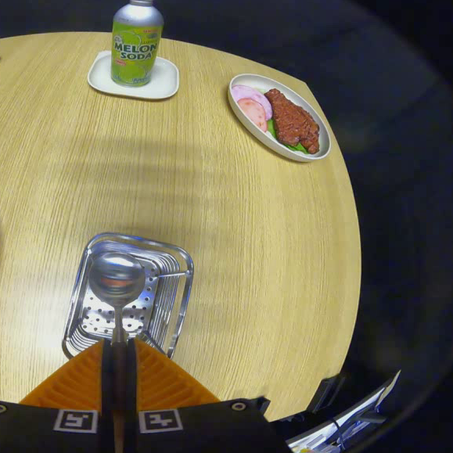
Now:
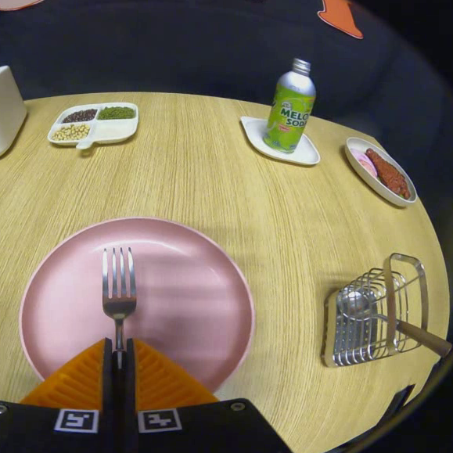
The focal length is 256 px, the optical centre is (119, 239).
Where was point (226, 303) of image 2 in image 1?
out of view
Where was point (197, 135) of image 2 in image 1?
[38, 76]
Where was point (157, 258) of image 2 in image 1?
out of view
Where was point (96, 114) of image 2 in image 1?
out of view
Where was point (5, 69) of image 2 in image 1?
out of view
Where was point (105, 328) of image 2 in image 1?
out of view
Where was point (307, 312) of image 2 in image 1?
[69, 264]
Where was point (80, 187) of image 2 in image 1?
out of view
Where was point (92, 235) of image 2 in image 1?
out of view
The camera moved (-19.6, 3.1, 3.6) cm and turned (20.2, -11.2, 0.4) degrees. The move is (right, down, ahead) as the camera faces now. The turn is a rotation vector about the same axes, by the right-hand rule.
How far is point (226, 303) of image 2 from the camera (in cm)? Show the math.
In image 1: out of view, so can't triangulate
Depth ≈ 21.4 cm
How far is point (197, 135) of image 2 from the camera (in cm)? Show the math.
In image 1: (38, 76)
Lens distortion: too large to triangulate
Depth ≈ 39.6 cm
